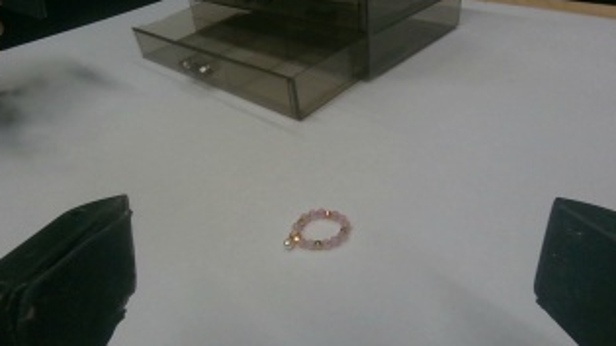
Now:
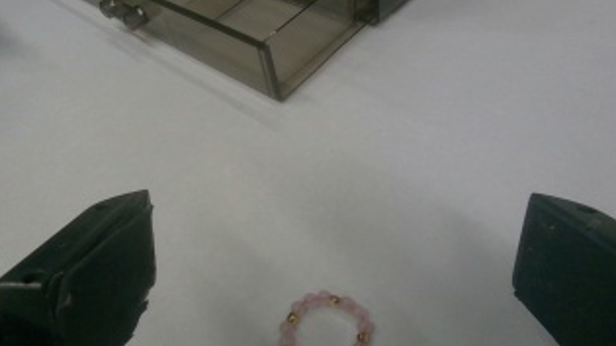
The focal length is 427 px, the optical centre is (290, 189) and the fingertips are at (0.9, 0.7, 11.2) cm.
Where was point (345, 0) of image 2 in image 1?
[346, 65]
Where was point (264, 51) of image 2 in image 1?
[291, 84]
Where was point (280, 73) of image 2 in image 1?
[300, 101]
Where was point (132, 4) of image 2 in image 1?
[201, 63]
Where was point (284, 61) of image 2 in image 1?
[303, 93]
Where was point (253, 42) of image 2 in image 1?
[284, 77]
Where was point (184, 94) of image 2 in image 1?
[233, 117]
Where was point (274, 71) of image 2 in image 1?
[297, 98]
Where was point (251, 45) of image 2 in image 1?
[282, 79]
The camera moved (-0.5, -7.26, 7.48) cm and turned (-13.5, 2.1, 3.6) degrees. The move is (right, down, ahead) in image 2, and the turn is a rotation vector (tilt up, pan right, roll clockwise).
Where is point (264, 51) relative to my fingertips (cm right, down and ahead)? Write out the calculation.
Same point in image 1: (291, 84)
Lens distortion: small
With the camera's turn undone = (291, 84) rotated by (13.5, -2.1, -3.6) degrees = (264, -31)
Shift in y = -31 - 51 = -82 px
Pixels from centre = -31 - 189 = -220 px
Depth = (focal length · move down - pixels from centre · move ahead) / shift = (427 · (-7.26) - (-220) · 7.48) / (-82) = (-3100.02 - (-1645.6)) / (-82) = -1454.42 / (-82) = 17.7 cm
Right of the camera = (x - centre x) · depth / focal length = (264 - 290) · 17.7 / 427 = -1.1 cm
Down from the camera = (y - centre y) · depth / focal length = (51 - 189) · 17.7 / 427 = -5.7 cm
From the fingertips = (right, down, depth) - fingertips = (-1.1, -5.7, 17.7) - (0.9, 0.7, 11.2) = (-2.0, -6.4, 6.5) cm
Between the fingers? no
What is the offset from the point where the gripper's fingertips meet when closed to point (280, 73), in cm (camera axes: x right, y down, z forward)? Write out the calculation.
Same point in image 1: (300, 101)
Lens distortion: small
With the camera's turn undone = (300, 101) rotated by (13.5, -2.1, -3.6) degrees = (275, -11)
Shift in y = -11 - 73 = -84 px
Pixels from centre = -11 - 189 = -200 px
Depth = (focal length · move down - pixels from centre · move ahead) / shift = (427 · (-7.26) - (-200) · 7.48) / (-84) = (-3100.02 - (-1496)) / (-84) = -1604.02 / (-84) = 19.1 cm
Right of the camera = (x - centre x) · depth / focal length = (280 - 290) · 19.1 / 427 = -0.4 cm
Down from the camera = (y - centre y) · depth / focal length = (73 - 189) · 19.1 / 427 = -5.2 cm
From the fingertips = (right, down, depth) - fingertips = (-0.4, -5.2, 19.1) - (0.9, 0.7, 11.2) = (-1.3, -5.9, 7.9) cm
Between the fingers? no
